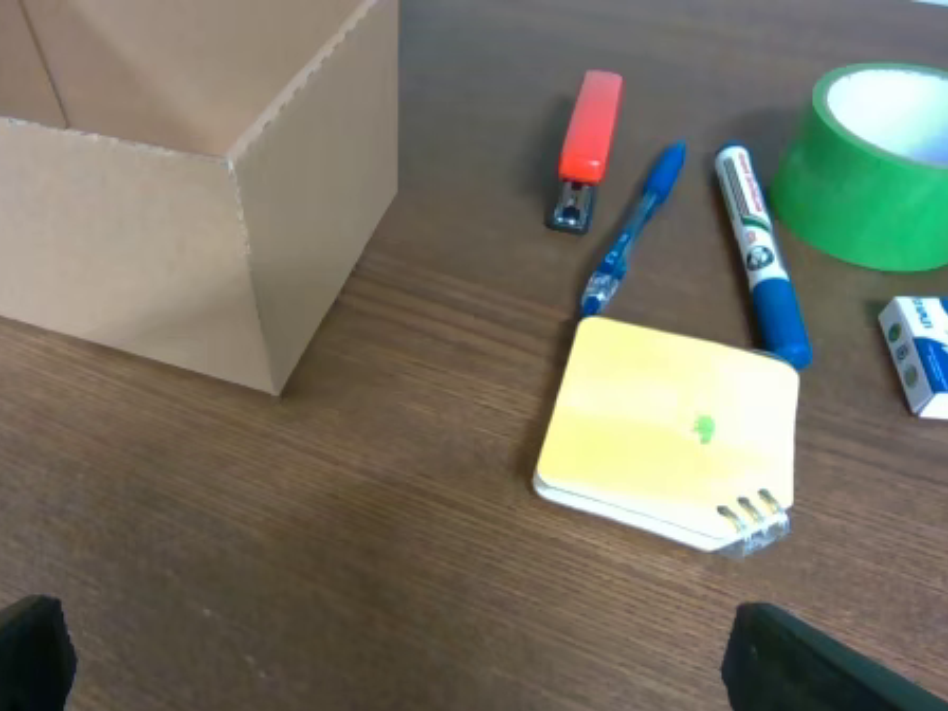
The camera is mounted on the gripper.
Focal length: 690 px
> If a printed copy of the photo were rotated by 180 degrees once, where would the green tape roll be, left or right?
left
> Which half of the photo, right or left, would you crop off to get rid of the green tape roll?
right
